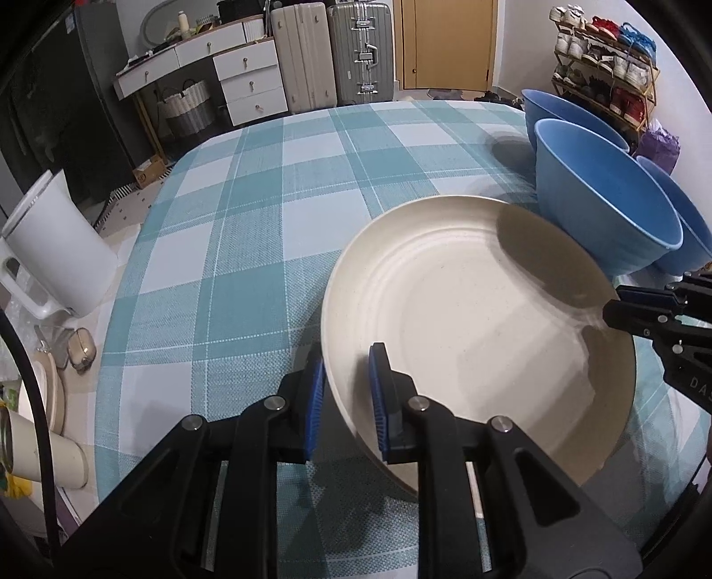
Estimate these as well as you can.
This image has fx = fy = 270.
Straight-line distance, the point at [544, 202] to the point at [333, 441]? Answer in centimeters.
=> Estimated: 22.3 centimeters.
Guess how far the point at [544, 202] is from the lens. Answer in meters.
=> It's roughly 0.169 meters from the lens.
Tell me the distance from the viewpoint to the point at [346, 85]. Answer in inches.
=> I'd say 51.6 inches.
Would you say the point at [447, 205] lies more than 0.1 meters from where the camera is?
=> yes
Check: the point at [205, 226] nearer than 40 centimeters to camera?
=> yes
